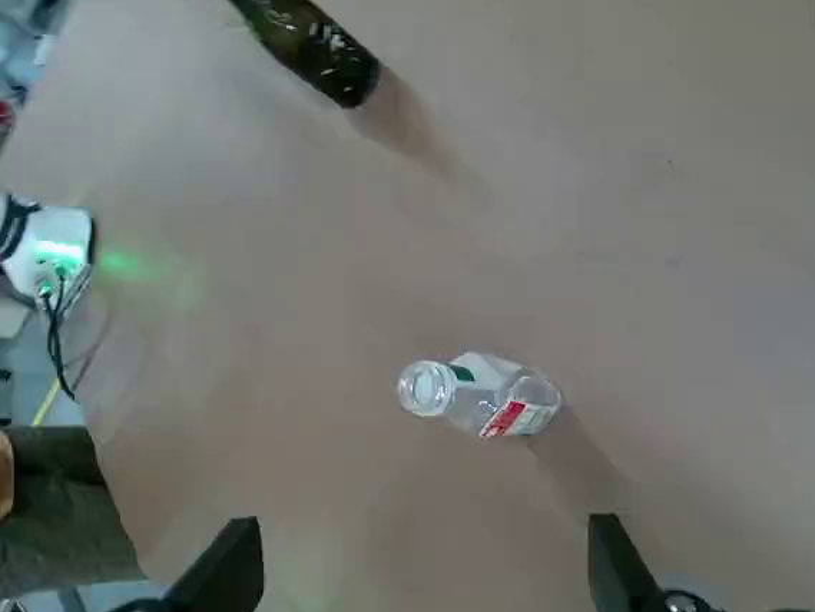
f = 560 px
Prompt: Can you see if the drink located at column 489, row 396 is left of the fingertips? Return a boolean.
Response: False

Prompt: how far forward along the tool axis is the drink located at column 489, row 396 relative to the finger tips
Give it in m. Digits only.
Response: 0.27

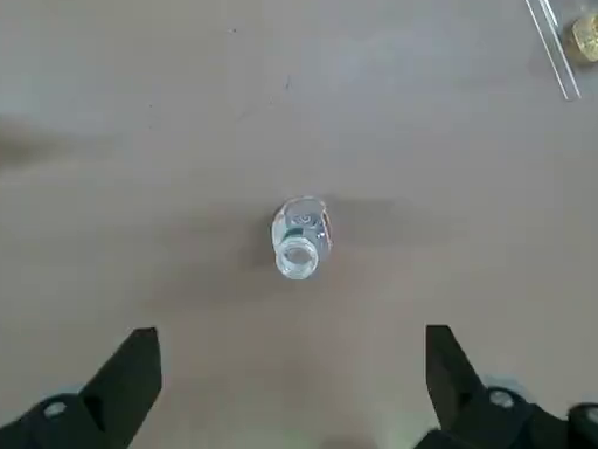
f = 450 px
Prompt: how far forward along the tool axis is the drink located at column 300, row 232 relative to the finger tips
Give it in m. Digits only.
Response: 0.32

